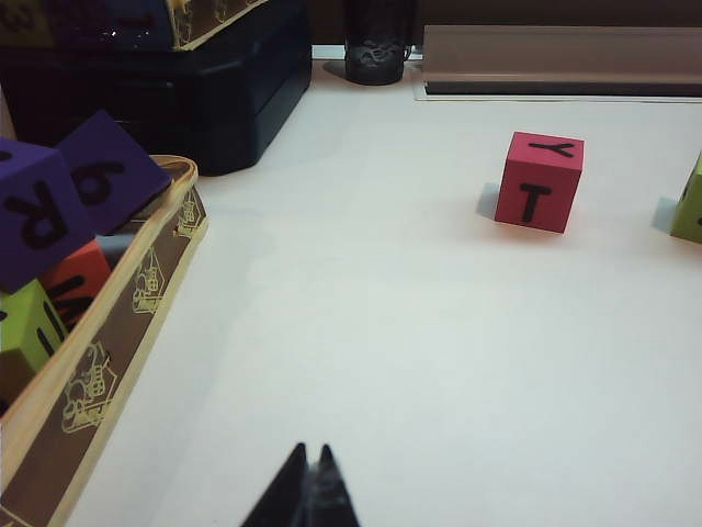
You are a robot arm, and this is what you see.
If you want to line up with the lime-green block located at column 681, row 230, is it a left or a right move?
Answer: right
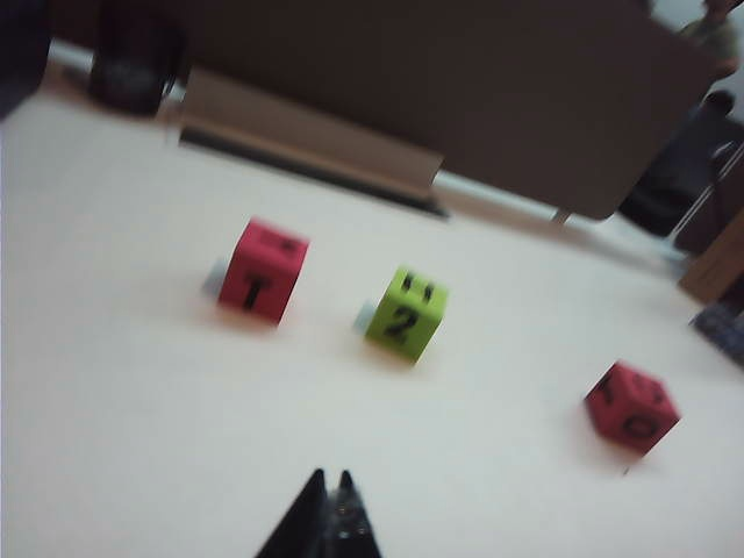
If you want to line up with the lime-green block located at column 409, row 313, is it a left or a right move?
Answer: right
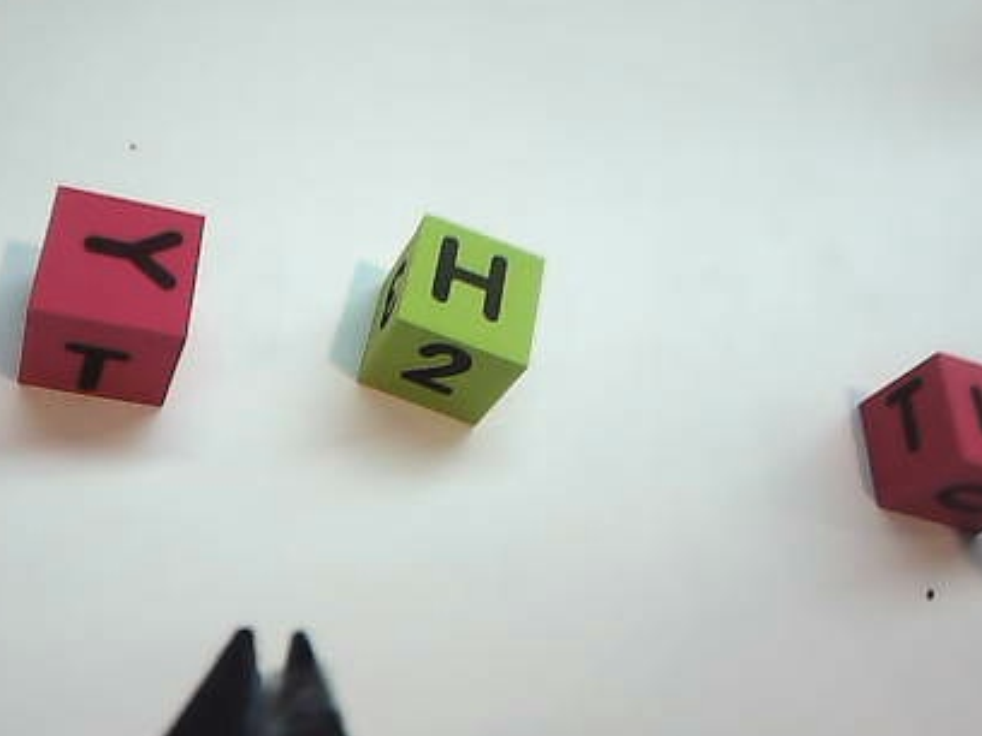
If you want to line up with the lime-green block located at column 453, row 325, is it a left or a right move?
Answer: right
